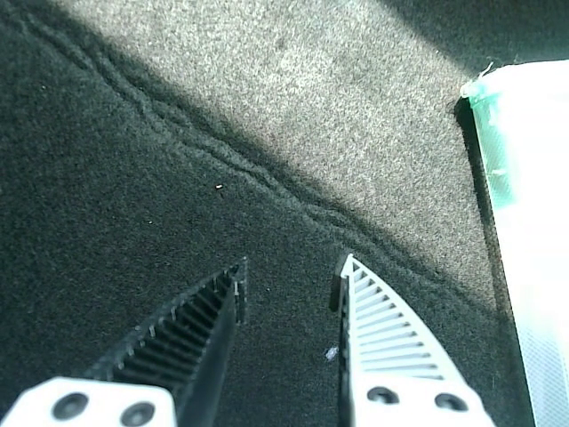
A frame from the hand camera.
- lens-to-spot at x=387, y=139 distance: 20 centimetres.
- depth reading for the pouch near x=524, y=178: 20 centimetres.
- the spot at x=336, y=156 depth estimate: 20 centimetres.
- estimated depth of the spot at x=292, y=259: 19 centimetres.
